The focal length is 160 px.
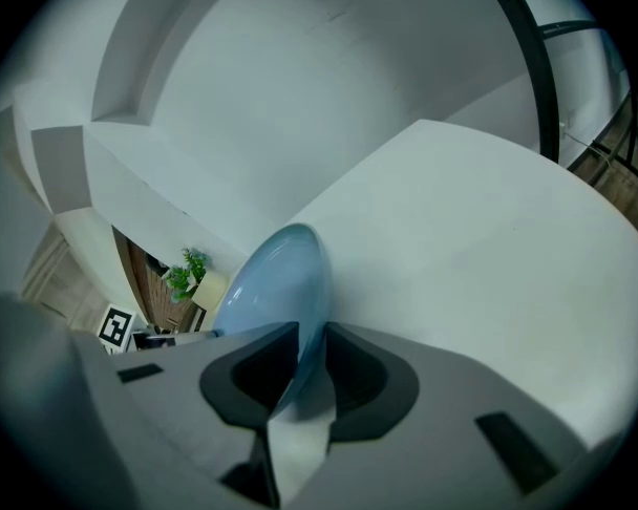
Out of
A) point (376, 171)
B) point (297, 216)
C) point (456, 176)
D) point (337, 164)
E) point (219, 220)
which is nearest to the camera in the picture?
point (456, 176)

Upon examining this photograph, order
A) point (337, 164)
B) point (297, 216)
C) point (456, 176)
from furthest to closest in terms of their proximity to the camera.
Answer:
point (337, 164), point (297, 216), point (456, 176)

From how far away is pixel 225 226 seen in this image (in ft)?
1.261

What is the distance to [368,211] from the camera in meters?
0.172

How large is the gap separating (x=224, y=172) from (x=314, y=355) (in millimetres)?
550

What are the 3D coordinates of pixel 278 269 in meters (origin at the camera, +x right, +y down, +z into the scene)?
(-0.056, 0.020, 0.217)

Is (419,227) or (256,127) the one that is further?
(256,127)

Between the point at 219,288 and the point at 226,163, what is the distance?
0.386 meters

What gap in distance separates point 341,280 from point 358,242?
42 millimetres

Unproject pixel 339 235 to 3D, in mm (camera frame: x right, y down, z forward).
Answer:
(24, -23, 187)

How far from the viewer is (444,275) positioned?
8.4 cm

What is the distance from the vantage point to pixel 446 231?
96 mm

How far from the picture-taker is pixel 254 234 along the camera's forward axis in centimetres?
42.7

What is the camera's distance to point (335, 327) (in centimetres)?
9.6

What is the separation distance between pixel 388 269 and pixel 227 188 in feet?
1.698

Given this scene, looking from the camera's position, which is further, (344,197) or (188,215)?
(188,215)

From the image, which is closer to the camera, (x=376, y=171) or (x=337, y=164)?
(x=376, y=171)

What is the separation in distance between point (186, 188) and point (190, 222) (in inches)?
3.90

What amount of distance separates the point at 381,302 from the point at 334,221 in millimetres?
134

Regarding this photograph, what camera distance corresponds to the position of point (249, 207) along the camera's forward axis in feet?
1.542

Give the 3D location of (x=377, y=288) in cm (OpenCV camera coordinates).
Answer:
(4.4, 2.5, 11.5)

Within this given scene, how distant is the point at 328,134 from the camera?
1.189ft

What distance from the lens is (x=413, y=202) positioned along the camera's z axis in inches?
5.16
